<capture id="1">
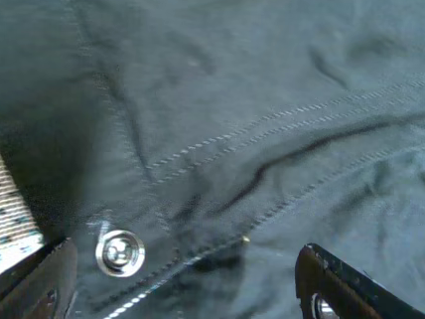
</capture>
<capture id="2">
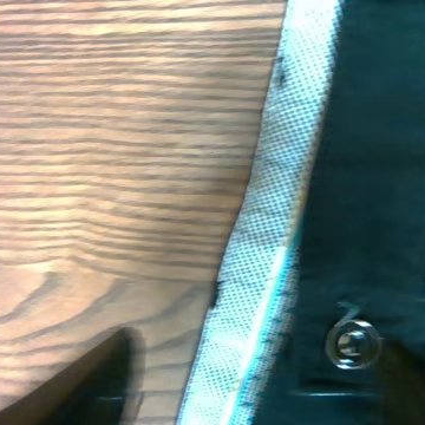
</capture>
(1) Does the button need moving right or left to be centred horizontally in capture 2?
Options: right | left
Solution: left
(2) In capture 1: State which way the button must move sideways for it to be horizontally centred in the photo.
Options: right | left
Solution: right
